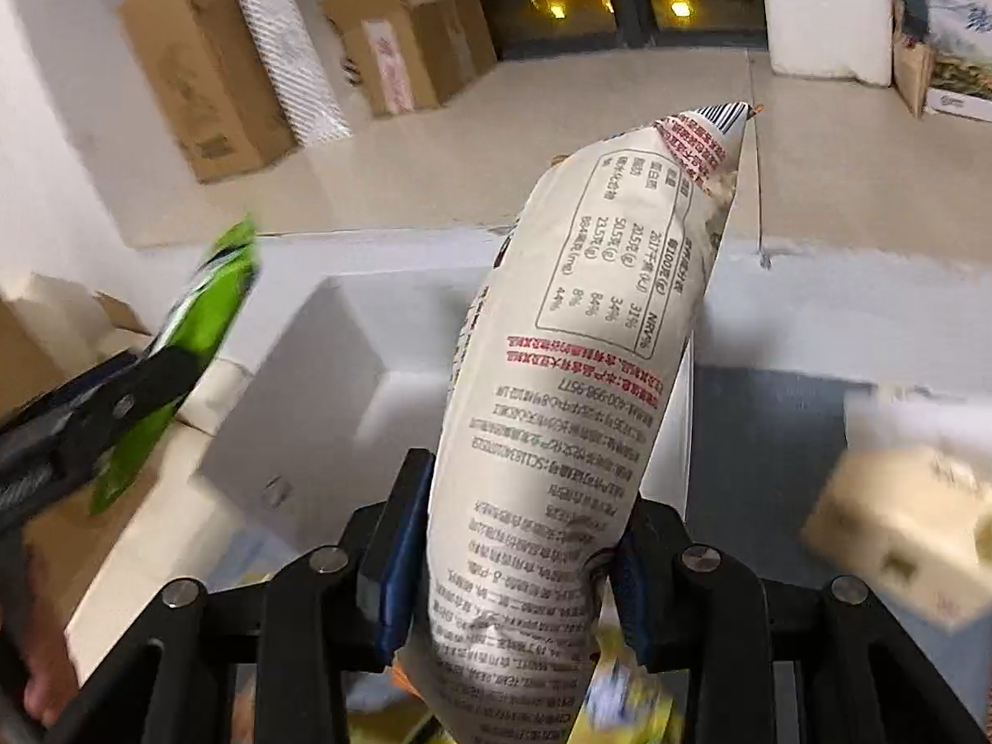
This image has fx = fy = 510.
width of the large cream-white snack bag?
roughly 3.7 centimeters
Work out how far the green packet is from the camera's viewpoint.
roughly 16.7 centimeters
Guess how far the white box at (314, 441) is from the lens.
roughly 37.9 centimeters
